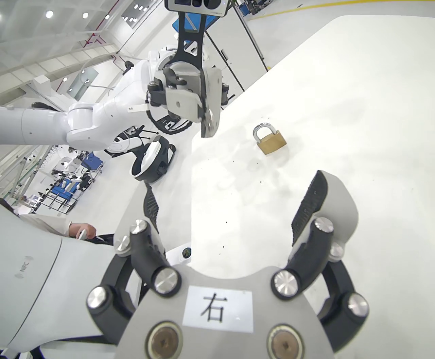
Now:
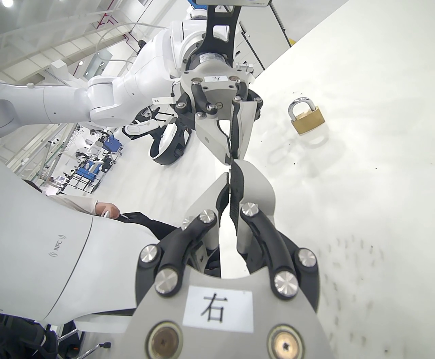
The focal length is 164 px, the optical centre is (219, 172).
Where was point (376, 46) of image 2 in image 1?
[330, 77]
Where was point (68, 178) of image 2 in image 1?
[42, 198]
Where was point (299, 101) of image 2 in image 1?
[262, 125]
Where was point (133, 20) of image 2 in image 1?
[121, 41]
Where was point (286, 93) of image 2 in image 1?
[255, 116]
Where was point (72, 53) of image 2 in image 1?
[57, 69]
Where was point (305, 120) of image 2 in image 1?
[268, 142]
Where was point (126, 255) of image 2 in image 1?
[96, 278]
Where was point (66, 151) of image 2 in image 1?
[42, 168]
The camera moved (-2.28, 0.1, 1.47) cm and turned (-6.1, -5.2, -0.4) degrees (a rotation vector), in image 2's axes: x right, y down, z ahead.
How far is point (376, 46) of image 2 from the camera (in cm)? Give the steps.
Same point in image 1: (330, 77)
Lens distortion: too large to triangulate
Depth by eye ≈ 25.7 cm
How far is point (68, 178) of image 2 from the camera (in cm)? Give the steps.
Same point in image 1: (42, 198)
Lens distortion: too large to triangulate
Depth by eye ≈ 389.8 cm
